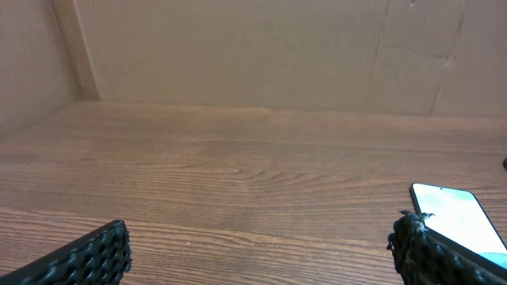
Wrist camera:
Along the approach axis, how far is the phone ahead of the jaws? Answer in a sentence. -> Looking down the gripper's axis, the fingertips are behind the phone by 15.8 cm.
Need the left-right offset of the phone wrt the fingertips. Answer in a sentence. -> Measured left/right from the fingertips, the phone sits 24.3 cm to the right.
